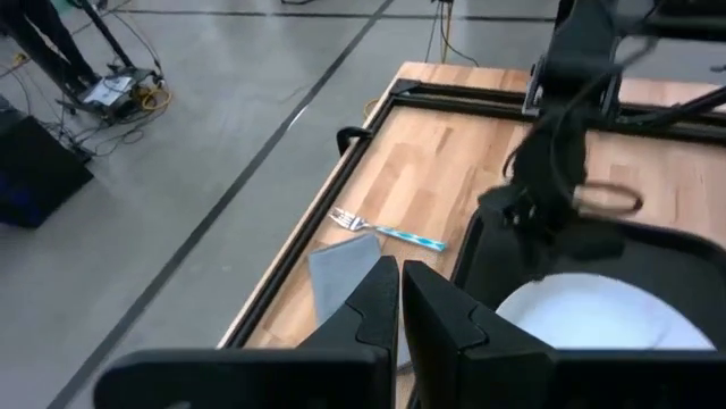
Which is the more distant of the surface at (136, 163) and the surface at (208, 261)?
the surface at (136, 163)

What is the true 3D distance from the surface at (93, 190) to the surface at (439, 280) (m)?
roughly 3.03 m

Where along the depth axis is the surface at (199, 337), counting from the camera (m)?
roughly 1.64 m

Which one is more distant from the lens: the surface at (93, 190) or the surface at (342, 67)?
the surface at (342, 67)

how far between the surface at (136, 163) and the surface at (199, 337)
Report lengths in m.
roughly 1.58 m

